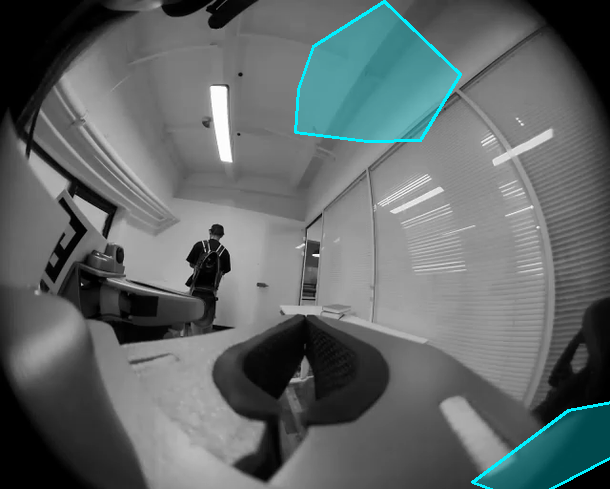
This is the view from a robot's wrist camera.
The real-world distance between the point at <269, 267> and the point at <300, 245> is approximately 0.84 m.
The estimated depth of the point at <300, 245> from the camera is 3.16 m.
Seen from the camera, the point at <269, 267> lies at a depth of 2.83 m.
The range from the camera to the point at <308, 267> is 3.08 m.
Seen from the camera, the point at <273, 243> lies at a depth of 2.97 m.
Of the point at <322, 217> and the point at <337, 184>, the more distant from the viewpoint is the point at <322, 217>.
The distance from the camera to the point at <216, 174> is 2.93 m.
